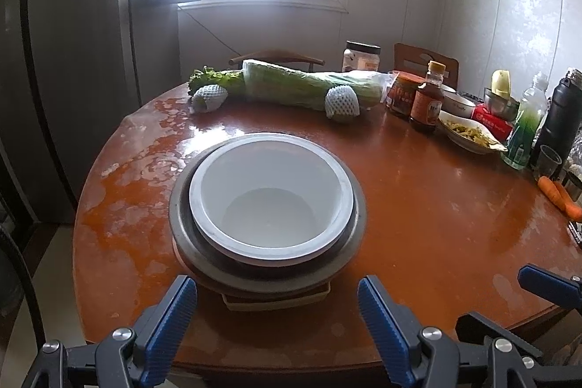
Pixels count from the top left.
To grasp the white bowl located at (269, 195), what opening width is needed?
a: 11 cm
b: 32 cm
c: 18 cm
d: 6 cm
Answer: a: 11 cm
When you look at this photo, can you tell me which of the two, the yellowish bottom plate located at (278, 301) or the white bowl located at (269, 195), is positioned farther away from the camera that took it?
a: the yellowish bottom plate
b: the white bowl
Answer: b: the white bowl
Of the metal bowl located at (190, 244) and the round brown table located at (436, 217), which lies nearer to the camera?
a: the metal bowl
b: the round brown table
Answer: a: the metal bowl
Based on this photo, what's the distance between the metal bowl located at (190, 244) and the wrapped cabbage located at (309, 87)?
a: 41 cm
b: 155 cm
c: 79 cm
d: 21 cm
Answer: a: 41 cm
